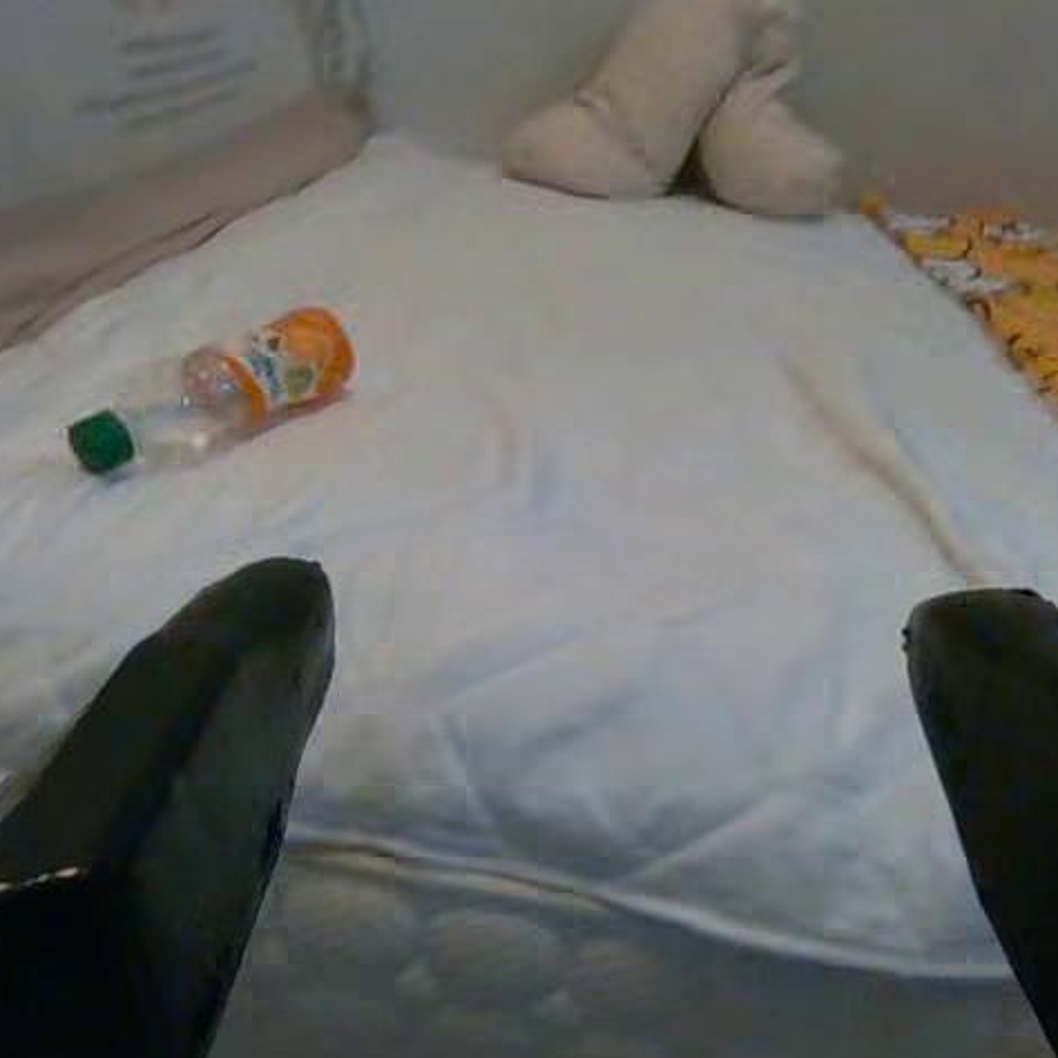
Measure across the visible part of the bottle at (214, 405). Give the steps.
Real span ≈ 5.6 cm
Endpoints: (194, 350), (228, 443)
Span in the image = √((228 - 194)² + (443 - 350)²) = 99 px
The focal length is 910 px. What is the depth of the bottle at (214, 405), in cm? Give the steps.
Distance from the camera = focal length · real span / span in the image = 910 · 5.6 / 99 = 51.5 cm
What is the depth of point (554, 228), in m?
1.028
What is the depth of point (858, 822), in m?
0.398
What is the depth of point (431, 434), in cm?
57.2
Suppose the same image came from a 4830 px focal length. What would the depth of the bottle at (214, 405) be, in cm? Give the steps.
Distance from the camera = focal length · real span / span in the image = 4830 · 5.6 / 99 = 273.2 cm
